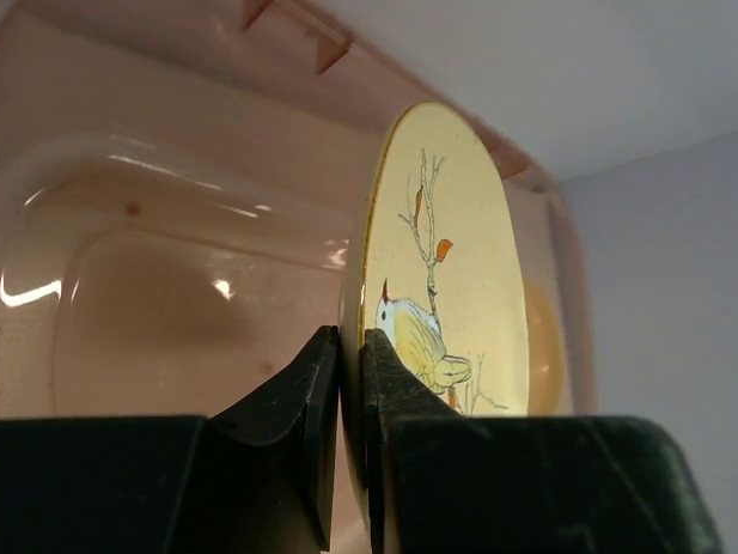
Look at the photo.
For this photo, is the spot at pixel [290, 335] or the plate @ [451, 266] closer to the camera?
The plate @ [451, 266]

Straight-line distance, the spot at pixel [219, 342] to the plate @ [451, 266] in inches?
About 7.2in

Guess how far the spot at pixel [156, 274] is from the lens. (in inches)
About 11.5in

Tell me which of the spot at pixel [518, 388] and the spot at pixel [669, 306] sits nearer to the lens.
The spot at pixel [518, 388]

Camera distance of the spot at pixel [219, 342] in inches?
About 12.4in

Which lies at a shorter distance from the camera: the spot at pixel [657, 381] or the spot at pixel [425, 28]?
The spot at pixel [425, 28]

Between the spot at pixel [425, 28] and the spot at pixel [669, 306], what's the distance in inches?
About 20.6in

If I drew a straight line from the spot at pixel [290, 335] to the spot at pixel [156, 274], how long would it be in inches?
About 4.3in

